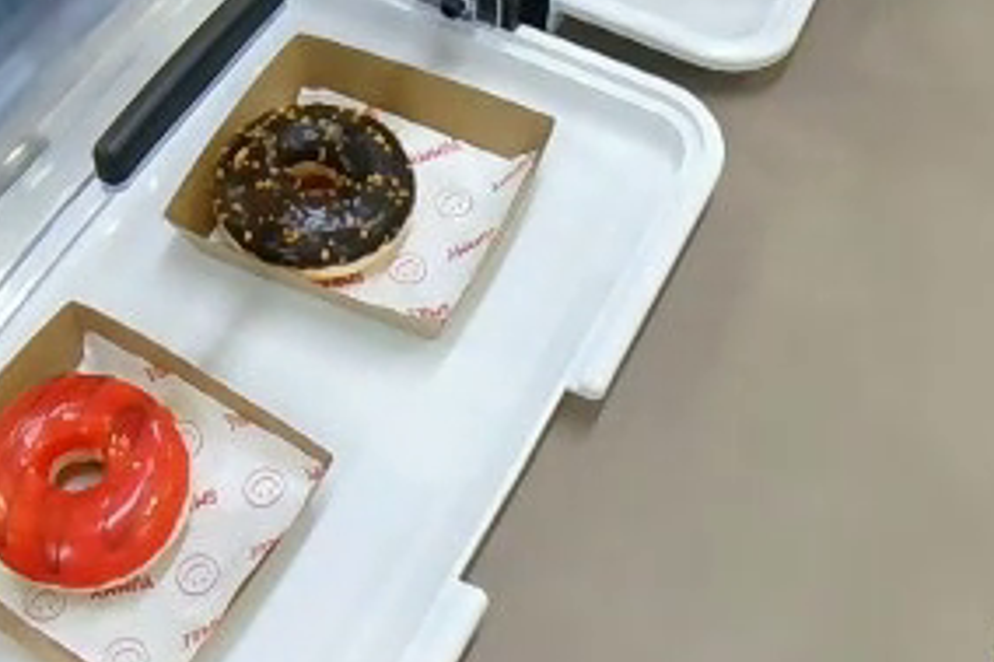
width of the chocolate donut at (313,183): 90 mm.
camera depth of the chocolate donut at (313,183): 573 mm.
